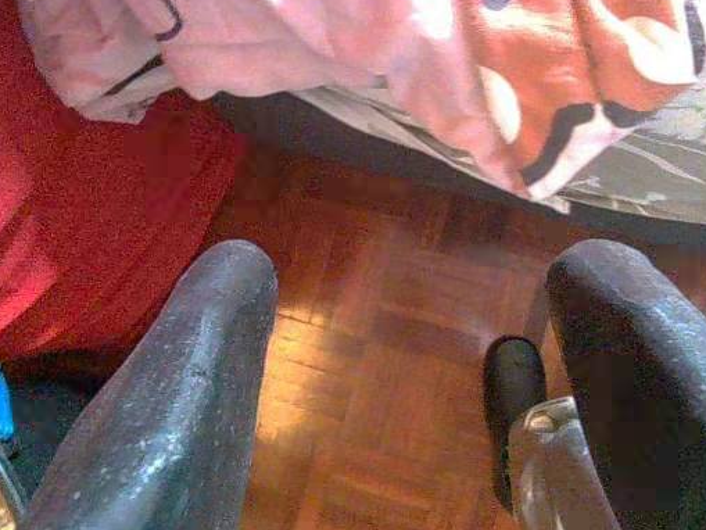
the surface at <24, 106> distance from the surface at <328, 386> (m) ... 0.448
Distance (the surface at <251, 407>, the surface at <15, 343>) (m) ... 0.474
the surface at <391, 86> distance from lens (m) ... 0.297
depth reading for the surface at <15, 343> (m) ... 0.476
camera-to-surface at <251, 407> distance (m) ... 0.086
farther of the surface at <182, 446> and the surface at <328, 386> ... surface at <328, 386>
